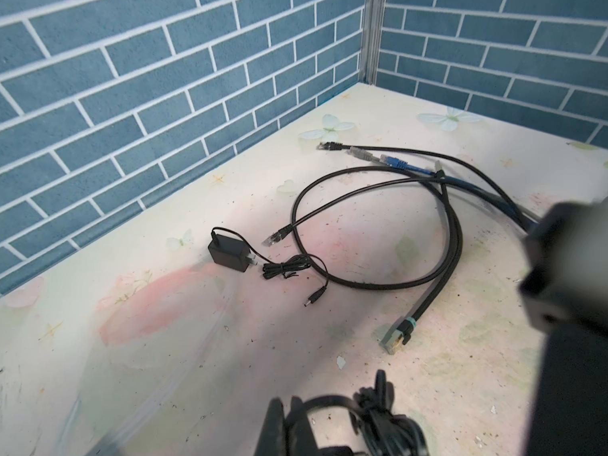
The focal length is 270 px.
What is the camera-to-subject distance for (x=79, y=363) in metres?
0.29

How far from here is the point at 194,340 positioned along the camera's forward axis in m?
0.30

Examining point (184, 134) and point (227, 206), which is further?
point (184, 134)

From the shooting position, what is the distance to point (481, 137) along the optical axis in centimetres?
53.2

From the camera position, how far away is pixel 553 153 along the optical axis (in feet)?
1.59

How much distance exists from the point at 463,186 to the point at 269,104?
1.322 feet

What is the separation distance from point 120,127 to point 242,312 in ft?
1.10

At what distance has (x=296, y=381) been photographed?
0.27 metres

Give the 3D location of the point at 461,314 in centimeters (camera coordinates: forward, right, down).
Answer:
(30.9, 17.4, 9.2)

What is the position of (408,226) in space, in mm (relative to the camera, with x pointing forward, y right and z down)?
(401, 147, 1)

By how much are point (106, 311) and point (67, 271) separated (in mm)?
116

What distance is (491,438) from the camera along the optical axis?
0.23 m

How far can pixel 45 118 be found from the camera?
0.35m

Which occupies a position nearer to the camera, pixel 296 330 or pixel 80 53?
pixel 296 330

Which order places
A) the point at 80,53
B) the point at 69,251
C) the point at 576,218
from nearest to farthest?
the point at 576,218 → the point at 80,53 → the point at 69,251

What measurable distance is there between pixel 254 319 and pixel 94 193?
345 millimetres

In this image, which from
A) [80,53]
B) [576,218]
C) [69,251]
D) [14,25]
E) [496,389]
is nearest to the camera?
[576,218]

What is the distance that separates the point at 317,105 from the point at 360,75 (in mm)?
160

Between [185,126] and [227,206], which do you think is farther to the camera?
[185,126]

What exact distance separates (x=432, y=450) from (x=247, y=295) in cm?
23.8

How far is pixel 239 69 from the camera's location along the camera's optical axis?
515mm

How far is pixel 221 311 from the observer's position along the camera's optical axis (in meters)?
0.33

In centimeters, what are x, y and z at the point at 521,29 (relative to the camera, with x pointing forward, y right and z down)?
(54.1, 37.8, -32.1)
